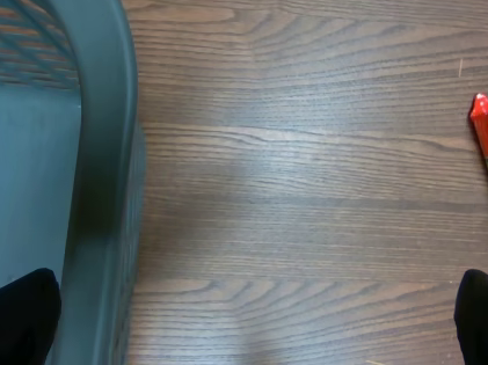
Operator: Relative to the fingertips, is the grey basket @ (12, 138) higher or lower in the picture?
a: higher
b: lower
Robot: a
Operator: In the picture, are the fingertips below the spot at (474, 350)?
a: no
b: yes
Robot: a
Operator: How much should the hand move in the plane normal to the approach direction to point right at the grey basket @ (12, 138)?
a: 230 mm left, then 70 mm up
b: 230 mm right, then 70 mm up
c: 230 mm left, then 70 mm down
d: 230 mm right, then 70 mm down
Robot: c
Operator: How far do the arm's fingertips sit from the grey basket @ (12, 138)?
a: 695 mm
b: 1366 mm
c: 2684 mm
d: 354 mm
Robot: d
